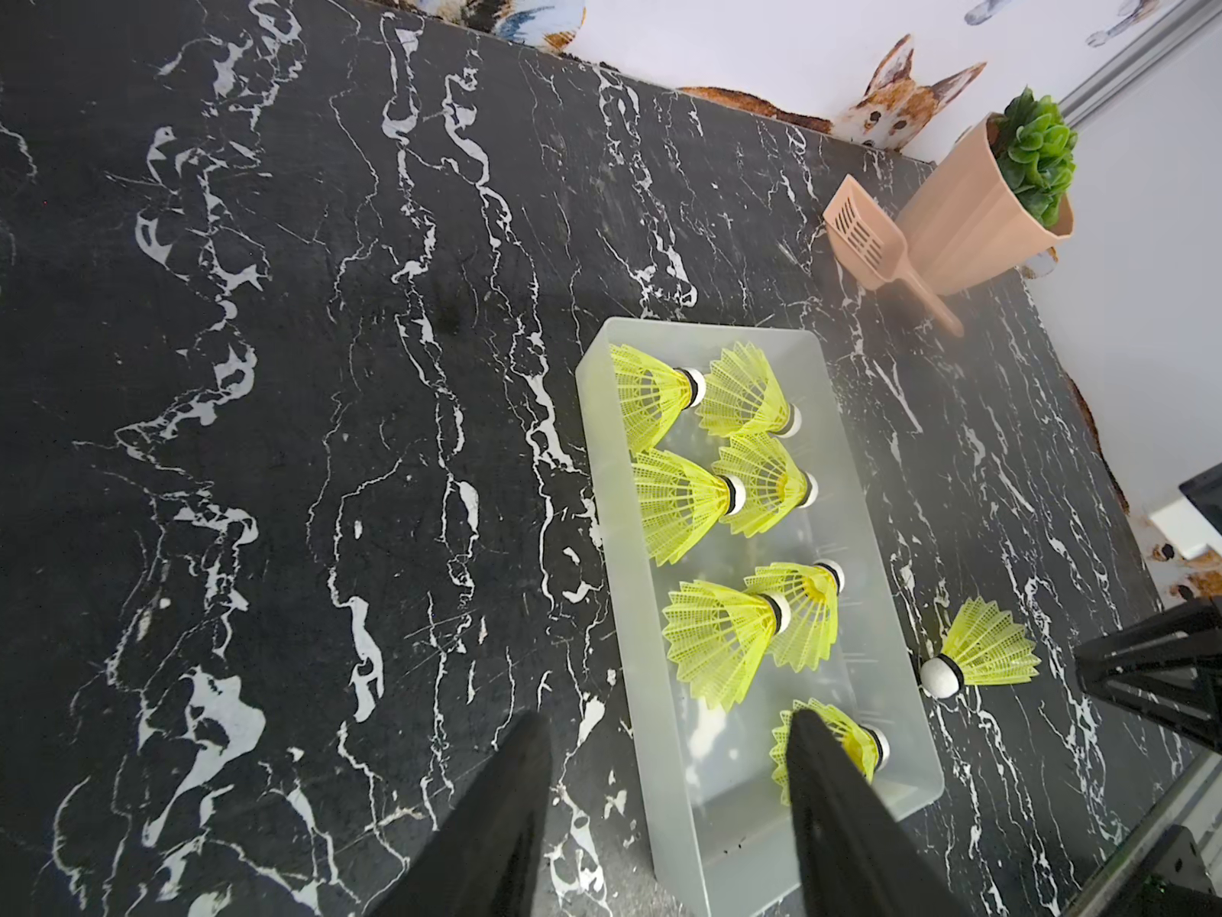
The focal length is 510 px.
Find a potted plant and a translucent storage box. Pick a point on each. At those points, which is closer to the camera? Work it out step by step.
Potted plant: at (987, 215), depth ≈ 47.5 cm
Translucent storage box: at (722, 838), depth ≈ 29.0 cm
Depths: 29.0 < 47.5
Closer to the camera: translucent storage box
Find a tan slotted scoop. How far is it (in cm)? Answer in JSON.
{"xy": [869, 243], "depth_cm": 54.6}
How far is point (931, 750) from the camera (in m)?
0.31
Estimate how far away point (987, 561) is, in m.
0.48
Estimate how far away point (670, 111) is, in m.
0.47
